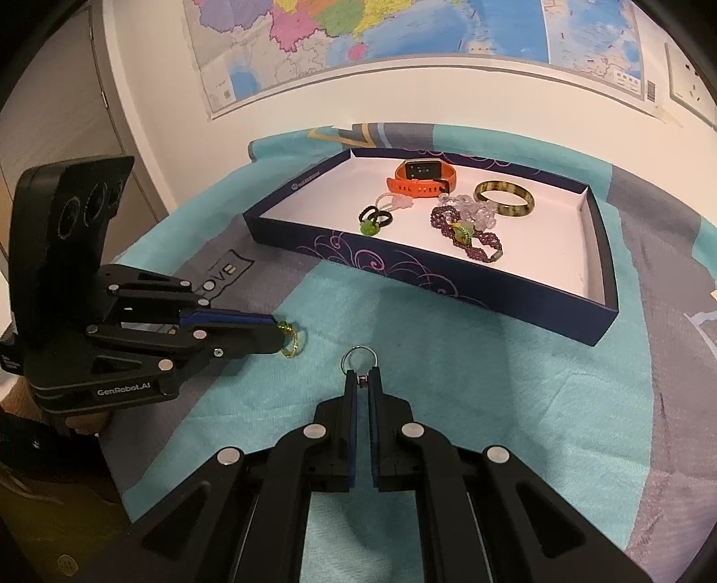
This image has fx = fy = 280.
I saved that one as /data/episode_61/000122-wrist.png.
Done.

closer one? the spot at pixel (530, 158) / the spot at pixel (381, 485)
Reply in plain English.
The spot at pixel (381, 485) is nearer the lens.

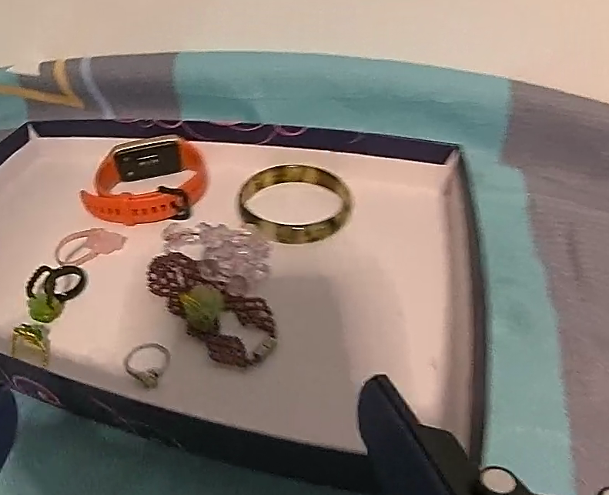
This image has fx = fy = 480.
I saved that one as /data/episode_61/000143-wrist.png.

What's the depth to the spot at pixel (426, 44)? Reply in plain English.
Maybe 12.4 in.

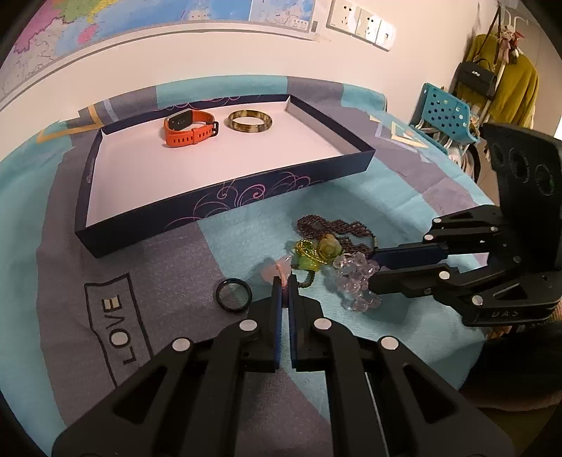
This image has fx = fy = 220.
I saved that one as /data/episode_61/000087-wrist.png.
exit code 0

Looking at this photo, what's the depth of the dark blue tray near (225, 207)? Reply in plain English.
About 6.5 in.

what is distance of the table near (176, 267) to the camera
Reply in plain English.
I'd estimate 5.2 in.

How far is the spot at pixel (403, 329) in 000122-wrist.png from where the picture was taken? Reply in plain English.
Looks like 6.1 in.

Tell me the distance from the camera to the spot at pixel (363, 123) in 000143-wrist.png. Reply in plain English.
That's 13.4 in.

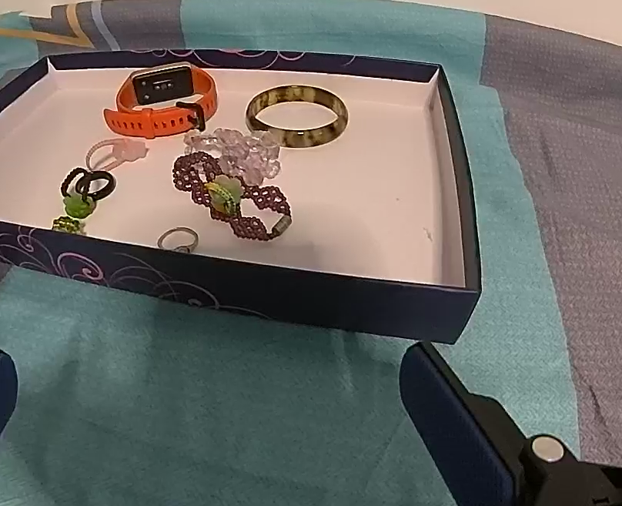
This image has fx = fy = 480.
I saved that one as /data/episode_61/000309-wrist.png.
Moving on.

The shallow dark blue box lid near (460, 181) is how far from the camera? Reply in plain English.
Around 8.3 in.

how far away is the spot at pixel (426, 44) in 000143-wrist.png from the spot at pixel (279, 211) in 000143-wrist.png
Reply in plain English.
About 7.0 in apart.

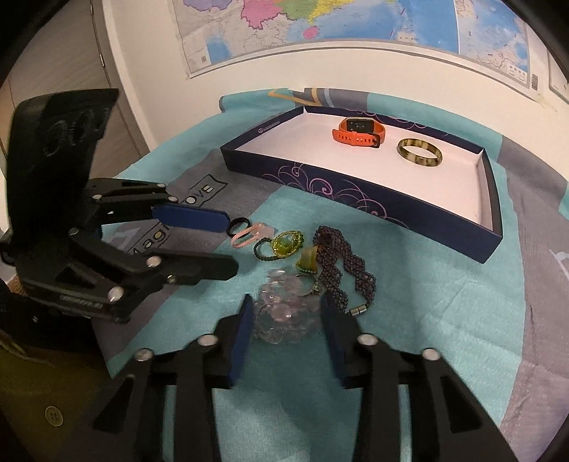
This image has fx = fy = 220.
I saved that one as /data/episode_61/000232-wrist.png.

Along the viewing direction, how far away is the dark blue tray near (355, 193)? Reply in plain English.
Close to 6.6 in.

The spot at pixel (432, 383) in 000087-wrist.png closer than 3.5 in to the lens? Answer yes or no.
yes

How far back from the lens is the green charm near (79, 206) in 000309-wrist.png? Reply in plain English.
I'd estimate 8.4 in.

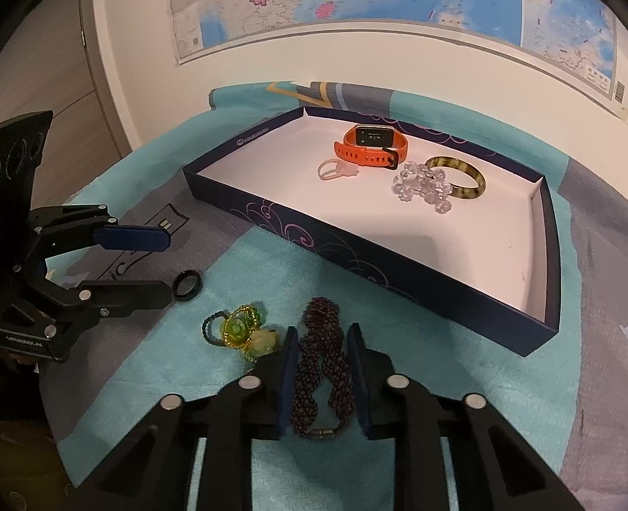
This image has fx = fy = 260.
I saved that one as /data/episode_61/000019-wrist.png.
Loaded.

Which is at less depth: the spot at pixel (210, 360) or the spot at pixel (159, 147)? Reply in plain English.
The spot at pixel (210, 360), it seems.

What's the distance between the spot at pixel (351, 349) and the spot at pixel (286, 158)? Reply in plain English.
About 8.4 in apart.

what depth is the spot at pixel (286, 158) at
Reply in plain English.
It's roughly 10.1 in from the lens.

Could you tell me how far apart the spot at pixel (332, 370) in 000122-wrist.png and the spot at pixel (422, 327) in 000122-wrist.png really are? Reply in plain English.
approx 2.2 in

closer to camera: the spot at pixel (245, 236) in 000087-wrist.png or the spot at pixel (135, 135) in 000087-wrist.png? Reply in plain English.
The spot at pixel (245, 236) in 000087-wrist.png is closest.

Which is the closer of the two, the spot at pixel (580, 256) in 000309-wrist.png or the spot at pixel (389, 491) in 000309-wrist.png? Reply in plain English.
The spot at pixel (389, 491) in 000309-wrist.png is the nearer one.

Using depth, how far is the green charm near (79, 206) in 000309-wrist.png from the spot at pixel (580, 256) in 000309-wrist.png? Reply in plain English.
It comes to 9.9 in.

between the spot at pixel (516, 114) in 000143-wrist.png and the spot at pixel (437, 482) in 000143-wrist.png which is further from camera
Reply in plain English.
Farther: the spot at pixel (516, 114) in 000143-wrist.png

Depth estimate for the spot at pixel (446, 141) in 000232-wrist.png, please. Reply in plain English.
The spot at pixel (446, 141) in 000232-wrist.png sits about 8.3 in away.

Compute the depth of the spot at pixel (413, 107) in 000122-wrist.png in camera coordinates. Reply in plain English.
I'd estimate 12.6 in.

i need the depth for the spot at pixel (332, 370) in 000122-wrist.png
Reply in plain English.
5.7 in from the camera.

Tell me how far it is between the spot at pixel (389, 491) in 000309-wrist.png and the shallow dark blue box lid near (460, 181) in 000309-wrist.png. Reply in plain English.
Close to 5.4 in.

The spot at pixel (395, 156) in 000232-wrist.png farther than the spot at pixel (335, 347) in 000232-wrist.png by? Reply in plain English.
5.7 in, approximately.

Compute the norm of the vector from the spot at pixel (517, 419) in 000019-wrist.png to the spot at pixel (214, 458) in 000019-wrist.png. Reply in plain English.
Around 5.4 in, point to point.

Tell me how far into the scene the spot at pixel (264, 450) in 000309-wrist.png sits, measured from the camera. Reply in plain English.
Somewhere near 5.8 in.

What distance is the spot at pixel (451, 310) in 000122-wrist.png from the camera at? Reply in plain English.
The camera is 6.2 in from the spot at pixel (451, 310) in 000122-wrist.png.

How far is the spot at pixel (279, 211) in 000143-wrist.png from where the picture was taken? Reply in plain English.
About 10.0 in from the camera.

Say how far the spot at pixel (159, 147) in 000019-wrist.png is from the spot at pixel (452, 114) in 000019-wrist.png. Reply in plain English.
Roughly 18.2 in.

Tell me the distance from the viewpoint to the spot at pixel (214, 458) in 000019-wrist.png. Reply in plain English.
1.7 in from the camera.

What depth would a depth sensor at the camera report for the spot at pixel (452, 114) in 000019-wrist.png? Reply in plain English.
10.4 in from the camera.

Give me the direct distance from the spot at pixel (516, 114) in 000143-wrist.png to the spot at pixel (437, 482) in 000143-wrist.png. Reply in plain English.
The distance is about 11.9 in.

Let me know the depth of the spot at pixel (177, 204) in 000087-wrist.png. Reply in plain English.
Estimated at 5.3 in.

